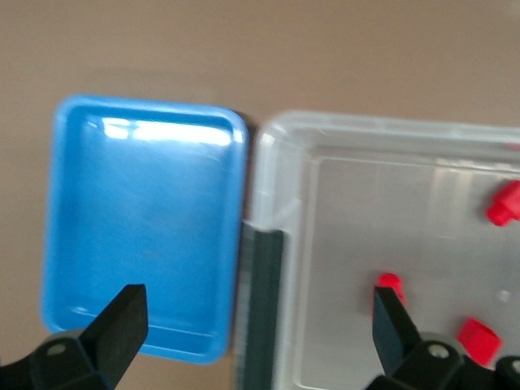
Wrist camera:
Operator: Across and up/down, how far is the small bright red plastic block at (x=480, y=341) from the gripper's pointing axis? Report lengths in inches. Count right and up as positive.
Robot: [9.5, -6.7]
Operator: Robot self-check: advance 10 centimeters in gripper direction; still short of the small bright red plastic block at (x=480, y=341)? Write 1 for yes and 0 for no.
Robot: 1
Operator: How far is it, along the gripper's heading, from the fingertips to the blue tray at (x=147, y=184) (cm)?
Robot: 36.0
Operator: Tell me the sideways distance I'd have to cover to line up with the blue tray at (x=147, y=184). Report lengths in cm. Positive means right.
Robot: -17.6
